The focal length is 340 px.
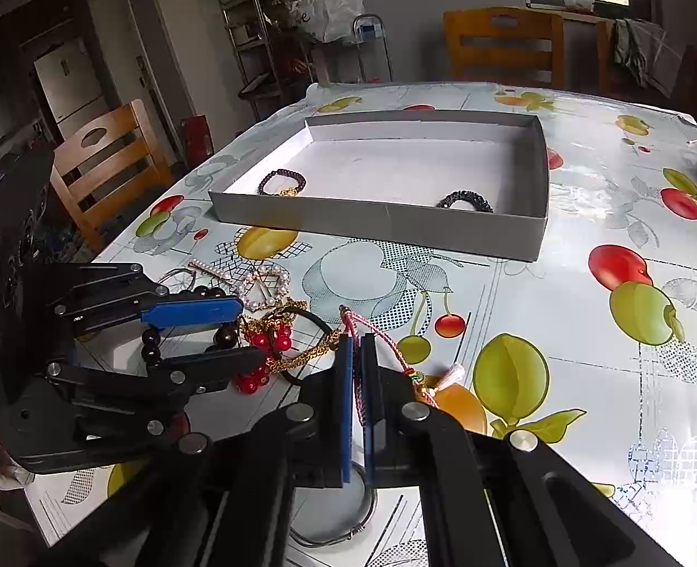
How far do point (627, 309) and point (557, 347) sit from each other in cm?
6.1

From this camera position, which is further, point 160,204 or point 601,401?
point 160,204

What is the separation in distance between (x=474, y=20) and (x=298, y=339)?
3.875ft

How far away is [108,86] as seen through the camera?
220.8cm

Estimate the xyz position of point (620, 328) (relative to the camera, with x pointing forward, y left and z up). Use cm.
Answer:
(15.3, -15.9, -2.9)

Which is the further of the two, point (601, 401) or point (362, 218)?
point (362, 218)

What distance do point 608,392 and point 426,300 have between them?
0.400ft

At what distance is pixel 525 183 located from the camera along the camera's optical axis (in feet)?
0.870

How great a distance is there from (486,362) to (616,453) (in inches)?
3.46

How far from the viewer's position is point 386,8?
102.9 cm

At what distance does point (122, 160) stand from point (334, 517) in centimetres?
121.4

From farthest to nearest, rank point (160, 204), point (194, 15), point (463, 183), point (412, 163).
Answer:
1. point (194, 15)
2. point (160, 204)
3. point (412, 163)
4. point (463, 183)

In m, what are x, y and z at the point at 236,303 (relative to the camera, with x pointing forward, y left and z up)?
(0.191, 0.065, -0.012)

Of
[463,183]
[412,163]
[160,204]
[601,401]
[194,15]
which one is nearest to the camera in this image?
[601,401]

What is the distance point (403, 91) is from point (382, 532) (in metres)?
0.624

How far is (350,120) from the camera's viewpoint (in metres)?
0.388

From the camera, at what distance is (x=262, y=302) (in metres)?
0.233

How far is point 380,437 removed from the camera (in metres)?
0.075

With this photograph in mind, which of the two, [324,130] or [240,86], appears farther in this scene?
[240,86]

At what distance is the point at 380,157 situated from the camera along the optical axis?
0.352 meters

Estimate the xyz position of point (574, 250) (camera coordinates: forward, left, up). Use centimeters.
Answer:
(20.3, -15.9, 2.1)

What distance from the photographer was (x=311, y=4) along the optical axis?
0.923 meters

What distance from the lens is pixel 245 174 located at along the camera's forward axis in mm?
345
